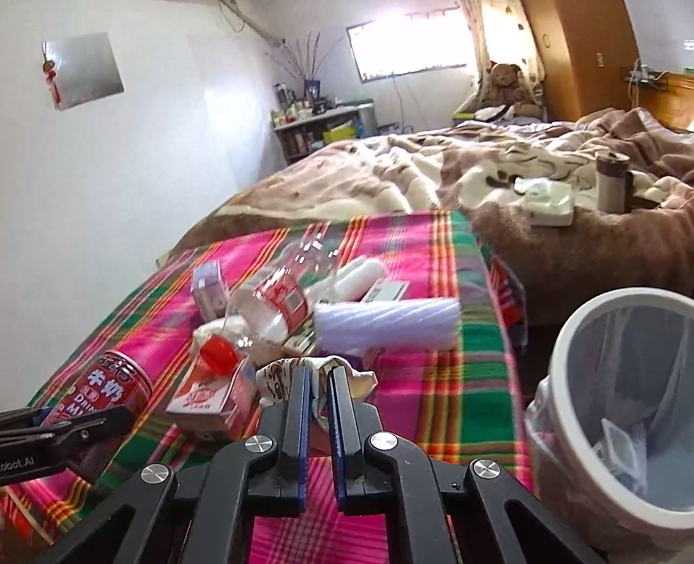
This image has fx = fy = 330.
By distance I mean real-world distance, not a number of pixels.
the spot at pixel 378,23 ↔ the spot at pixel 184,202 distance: 2.10 m
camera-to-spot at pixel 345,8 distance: 2.08 m
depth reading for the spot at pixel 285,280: 0.27 m
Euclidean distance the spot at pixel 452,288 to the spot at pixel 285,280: 0.17 m
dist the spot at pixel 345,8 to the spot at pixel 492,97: 1.38 m
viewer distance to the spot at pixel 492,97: 2.08 m
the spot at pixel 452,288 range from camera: 0.32 m
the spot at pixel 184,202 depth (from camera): 1.60 m
